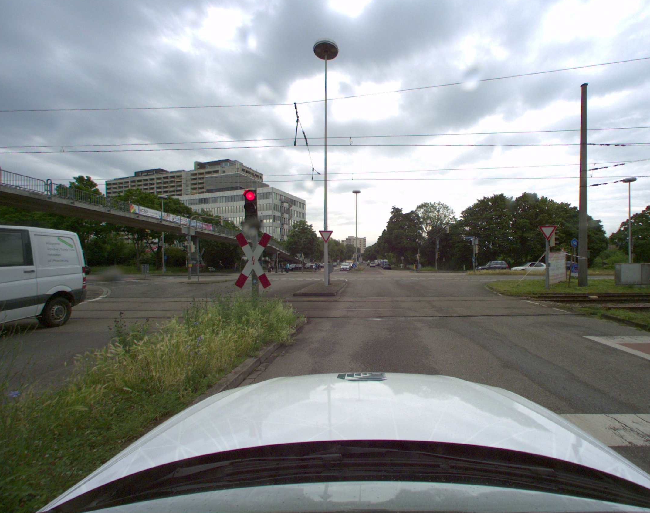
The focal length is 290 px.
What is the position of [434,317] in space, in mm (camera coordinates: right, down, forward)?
(3006, 1647, 7676)

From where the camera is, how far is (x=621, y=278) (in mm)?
13778

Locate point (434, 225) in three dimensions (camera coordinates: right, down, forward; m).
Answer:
(24.36, -6.79, 62.28)

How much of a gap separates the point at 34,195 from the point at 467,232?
5263 cm

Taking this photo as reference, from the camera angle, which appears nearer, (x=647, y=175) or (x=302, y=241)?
(x=647, y=175)

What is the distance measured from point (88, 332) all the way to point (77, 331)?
468mm

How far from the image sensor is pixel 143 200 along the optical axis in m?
52.8

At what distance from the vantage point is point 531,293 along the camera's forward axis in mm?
13067

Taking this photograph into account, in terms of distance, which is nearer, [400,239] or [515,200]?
[515,200]

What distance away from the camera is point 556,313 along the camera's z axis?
7880 mm

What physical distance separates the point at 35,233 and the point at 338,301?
8410mm

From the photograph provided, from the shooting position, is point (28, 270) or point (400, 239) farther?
point (400, 239)

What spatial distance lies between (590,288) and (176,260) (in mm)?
71804

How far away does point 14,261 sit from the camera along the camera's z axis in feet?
22.5

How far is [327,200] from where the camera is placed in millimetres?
17694

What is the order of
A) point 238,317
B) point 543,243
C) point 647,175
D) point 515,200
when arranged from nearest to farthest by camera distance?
point 238,317 → point 647,175 → point 543,243 → point 515,200

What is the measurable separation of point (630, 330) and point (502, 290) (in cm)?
818

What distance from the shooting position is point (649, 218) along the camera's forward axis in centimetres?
4751

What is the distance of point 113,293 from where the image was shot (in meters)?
16.2

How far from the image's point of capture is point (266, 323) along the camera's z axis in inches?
226

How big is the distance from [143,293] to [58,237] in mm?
8702

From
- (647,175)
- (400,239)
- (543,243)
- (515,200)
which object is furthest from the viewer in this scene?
(400,239)

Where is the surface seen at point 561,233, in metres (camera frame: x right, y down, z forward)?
(40.05, -3.97, 45.48)
